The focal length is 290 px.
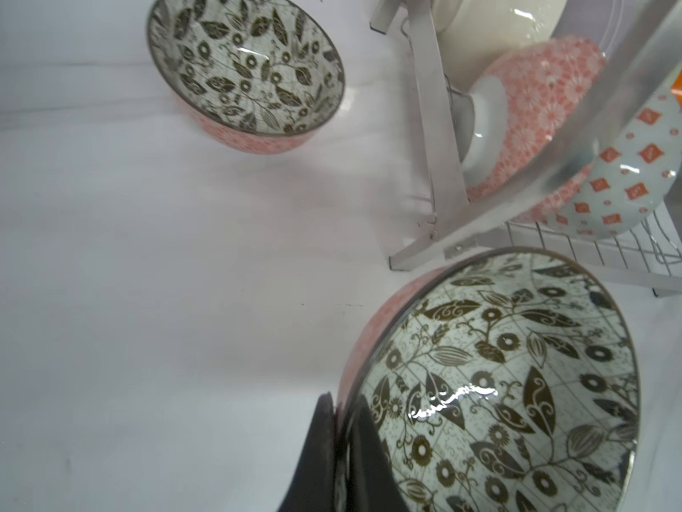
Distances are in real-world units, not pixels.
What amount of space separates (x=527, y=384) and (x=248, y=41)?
27.2 centimetres

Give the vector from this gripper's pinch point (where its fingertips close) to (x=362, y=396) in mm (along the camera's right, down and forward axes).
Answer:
(6, -13, -17)

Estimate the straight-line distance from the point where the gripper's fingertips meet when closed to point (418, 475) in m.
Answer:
0.078

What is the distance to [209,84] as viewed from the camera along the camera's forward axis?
8.07 inches

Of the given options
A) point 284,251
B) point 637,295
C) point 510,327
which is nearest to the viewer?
point 510,327

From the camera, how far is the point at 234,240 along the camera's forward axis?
19.5cm

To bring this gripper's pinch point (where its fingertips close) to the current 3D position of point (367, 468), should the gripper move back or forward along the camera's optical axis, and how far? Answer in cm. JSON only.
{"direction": "back", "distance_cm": 3.0}

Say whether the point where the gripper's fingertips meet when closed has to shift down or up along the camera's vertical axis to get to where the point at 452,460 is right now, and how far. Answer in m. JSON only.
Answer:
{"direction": "down", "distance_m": 0.046}

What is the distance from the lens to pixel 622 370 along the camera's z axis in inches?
4.35

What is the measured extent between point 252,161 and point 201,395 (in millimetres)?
151

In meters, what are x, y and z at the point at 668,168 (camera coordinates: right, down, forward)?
(0.212, -0.053, 0.182)

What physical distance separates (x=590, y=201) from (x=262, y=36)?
268 mm

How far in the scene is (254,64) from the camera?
0.221 m

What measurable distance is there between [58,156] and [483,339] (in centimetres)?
25.7

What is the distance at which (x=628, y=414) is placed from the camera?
11.0 cm

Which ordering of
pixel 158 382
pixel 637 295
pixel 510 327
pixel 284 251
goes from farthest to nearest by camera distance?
pixel 637 295, pixel 284 251, pixel 158 382, pixel 510 327

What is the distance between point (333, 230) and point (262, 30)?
14.8cm

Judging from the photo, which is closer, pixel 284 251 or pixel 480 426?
pixel 480 426

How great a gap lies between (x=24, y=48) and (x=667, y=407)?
62.8cm

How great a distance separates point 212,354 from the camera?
0.564 feet

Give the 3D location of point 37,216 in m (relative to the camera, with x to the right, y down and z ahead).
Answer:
(-0.167, -0.020, 0.159)

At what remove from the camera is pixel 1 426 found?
0.440 feet

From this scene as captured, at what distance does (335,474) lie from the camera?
72 millimetres

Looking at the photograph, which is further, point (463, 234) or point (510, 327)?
point (463, 234)

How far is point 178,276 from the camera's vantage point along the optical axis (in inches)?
6.95

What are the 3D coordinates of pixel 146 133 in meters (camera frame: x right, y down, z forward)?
(-0.132, -0.077, 0.193)
